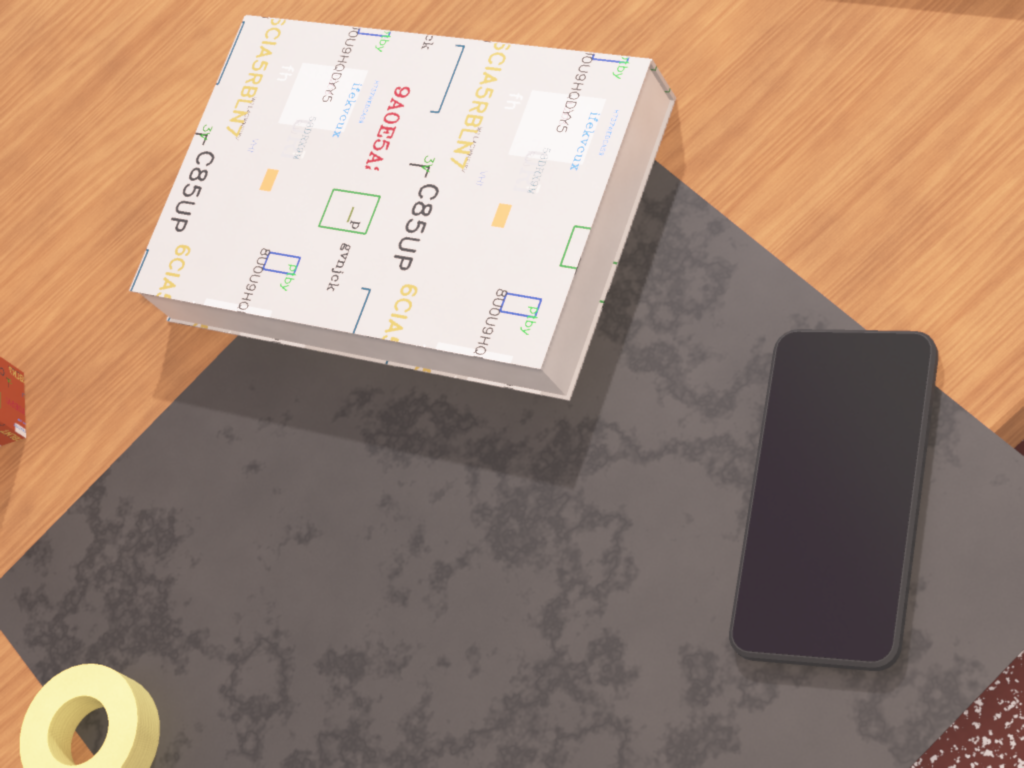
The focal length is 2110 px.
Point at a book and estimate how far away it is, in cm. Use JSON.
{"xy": [410, 199], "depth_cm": 96.5}
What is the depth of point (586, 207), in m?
0.926
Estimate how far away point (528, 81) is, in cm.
96.6
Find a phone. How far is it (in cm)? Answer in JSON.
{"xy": [835, 499], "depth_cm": 85.6}
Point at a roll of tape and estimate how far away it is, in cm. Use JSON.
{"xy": [74, 704], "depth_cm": 95.3}
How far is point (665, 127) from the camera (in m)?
0.969
